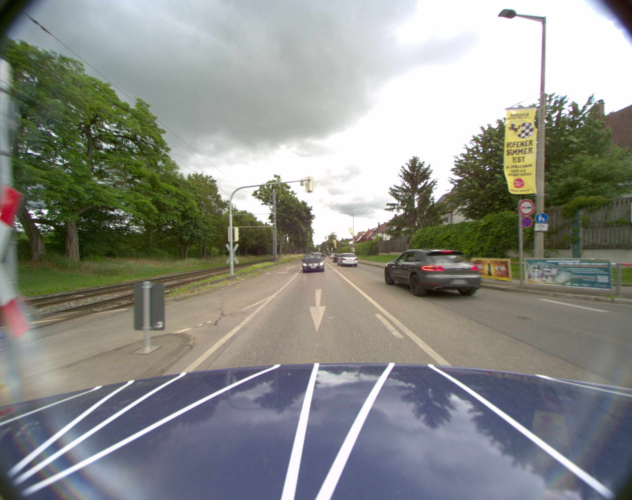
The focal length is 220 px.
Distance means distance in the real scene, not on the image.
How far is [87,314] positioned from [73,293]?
6.49m

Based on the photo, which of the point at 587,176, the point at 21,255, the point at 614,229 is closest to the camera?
the point at 614,229

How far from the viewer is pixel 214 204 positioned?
125ft

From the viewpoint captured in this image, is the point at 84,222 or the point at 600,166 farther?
the point at 84,222

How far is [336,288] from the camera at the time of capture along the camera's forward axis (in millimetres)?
10055

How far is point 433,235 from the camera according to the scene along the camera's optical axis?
66.6ft

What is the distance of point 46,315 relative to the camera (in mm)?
7554

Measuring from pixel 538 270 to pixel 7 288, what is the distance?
79.6 ft

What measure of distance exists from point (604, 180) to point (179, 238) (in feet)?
135

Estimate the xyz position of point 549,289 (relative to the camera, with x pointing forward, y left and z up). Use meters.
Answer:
(7.34, -7.70, -1.23)

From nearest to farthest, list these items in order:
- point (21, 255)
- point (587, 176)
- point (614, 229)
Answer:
point (614, 229) < point (587, 176) < point (21, 255)

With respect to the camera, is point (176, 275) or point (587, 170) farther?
point (176, 275)

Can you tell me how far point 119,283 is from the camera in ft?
49.2

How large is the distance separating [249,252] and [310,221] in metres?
39.4

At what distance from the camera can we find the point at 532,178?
9.59 meters

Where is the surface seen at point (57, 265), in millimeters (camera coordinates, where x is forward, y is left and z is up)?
(15581, 18235, -886)

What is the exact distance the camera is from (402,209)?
30159 millimetres

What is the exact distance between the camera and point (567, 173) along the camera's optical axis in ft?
41.7

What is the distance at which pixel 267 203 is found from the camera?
1495 inches

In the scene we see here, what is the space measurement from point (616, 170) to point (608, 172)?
1009mm

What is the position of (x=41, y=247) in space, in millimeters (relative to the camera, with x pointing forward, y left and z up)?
(16030, 19944, 379)

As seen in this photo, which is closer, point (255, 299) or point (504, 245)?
point (255, 299)

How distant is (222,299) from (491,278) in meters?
8.57
